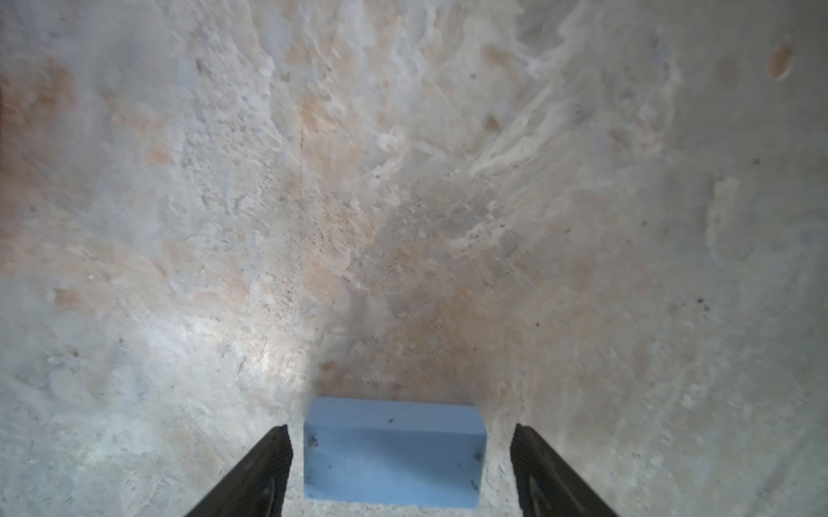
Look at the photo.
Centering the tool tip on the blue block at pixel <389, 453> calls for a sideways translation of 0.2 cm left.
